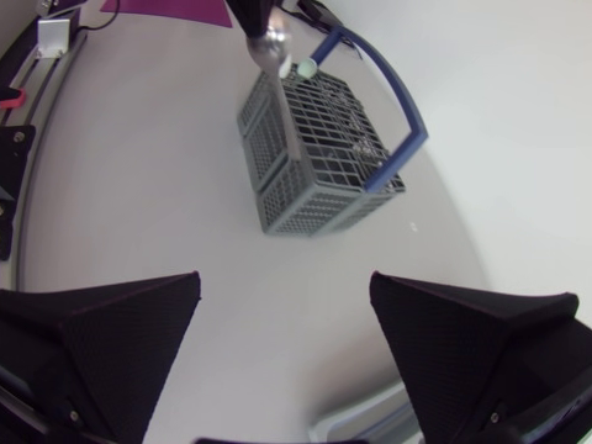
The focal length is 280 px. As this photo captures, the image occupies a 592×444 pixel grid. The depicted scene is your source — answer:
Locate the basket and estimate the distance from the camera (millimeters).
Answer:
[318, 156], 279 millimeters

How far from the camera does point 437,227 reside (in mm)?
583

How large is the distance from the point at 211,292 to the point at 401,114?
80.8 centimetres

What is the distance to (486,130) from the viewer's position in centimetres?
60.3

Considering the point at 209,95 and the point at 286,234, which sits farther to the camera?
the point at 209,95

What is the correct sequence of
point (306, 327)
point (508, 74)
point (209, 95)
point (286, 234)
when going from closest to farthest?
point (306, 327)
point (286, 234)
point (209, 95)
point (508, 74)

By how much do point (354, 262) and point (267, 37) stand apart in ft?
1.097

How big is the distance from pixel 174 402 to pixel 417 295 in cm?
24.8

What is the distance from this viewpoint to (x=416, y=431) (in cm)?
25.9

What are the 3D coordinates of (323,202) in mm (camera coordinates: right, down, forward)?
(28, -19, 278)

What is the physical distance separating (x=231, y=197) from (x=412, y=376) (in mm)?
311

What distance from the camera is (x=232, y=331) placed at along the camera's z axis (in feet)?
0.886

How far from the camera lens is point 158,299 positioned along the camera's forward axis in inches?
2.87

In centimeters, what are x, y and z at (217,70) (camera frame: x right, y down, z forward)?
(-14.6, -28.2, 45.7)

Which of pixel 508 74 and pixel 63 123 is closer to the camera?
pixel 63 123

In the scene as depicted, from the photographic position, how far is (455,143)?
0.690m

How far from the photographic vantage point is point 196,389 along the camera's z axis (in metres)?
0.222

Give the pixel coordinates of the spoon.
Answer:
(273, 49)

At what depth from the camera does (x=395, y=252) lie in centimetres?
46.0
